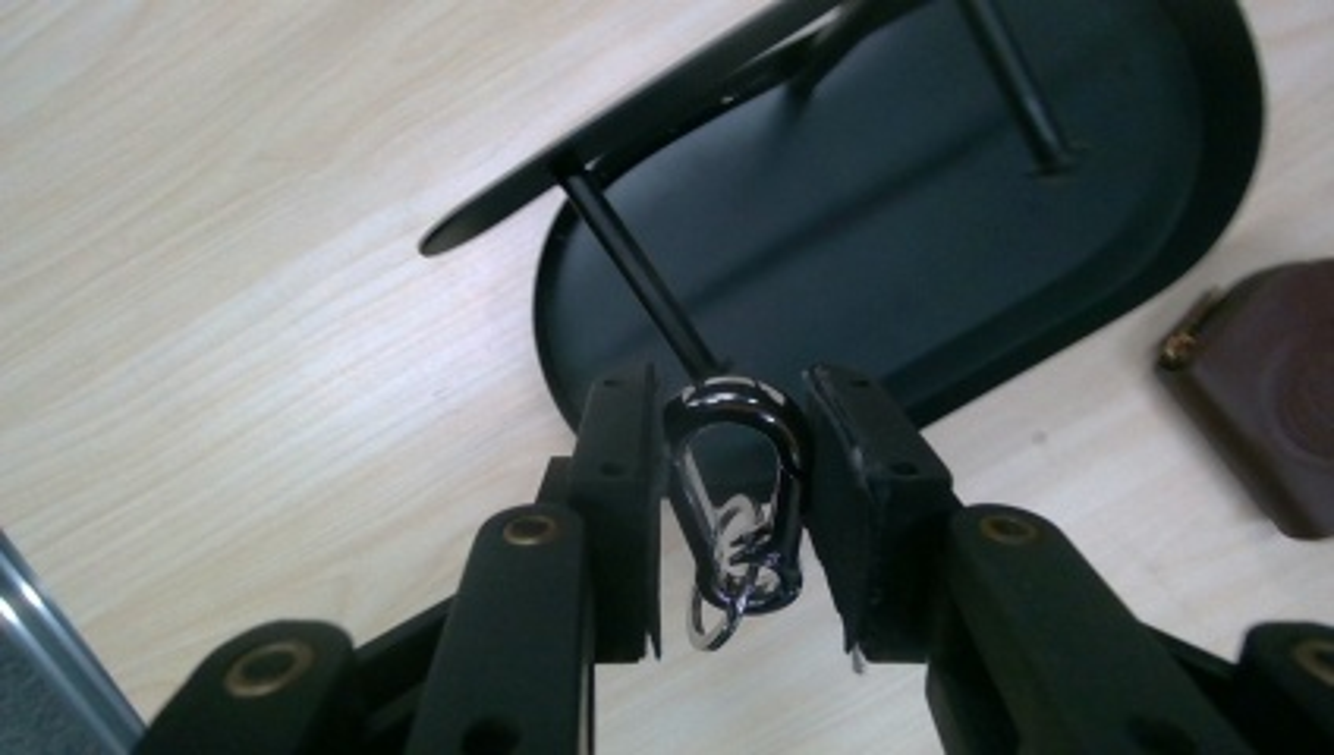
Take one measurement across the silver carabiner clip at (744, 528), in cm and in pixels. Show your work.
Physical span ≈ 3.7 cm
Opposite edges: (730, 380), (753, 612)
Apparent span = sqrt((753 - 730)^2 + (612 - 380)^2) = 233 px
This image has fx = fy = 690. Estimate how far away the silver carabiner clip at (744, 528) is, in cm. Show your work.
Depth = focal length * physical span / apparent span = 690 * 3.7 / 233 = 11.0 cm
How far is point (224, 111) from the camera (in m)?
0.271
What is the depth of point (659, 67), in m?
0.275
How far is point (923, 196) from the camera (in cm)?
28.3
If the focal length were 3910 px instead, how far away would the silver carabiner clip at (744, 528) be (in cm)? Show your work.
Depth = focal length * physical span / apparent span = 3910 * 3.7 / 233 = 62.1 cm
